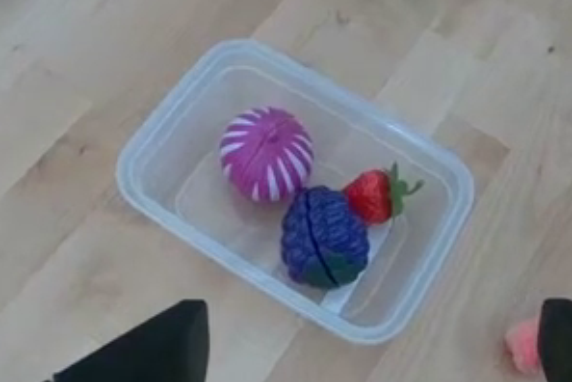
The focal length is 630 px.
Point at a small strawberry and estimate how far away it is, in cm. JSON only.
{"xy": [376, 191], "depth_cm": 36.1}
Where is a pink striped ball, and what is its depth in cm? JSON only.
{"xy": [264, 143], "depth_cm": 35.0}
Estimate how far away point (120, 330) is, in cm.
34.6
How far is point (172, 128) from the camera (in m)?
0.347
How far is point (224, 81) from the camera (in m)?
0.370
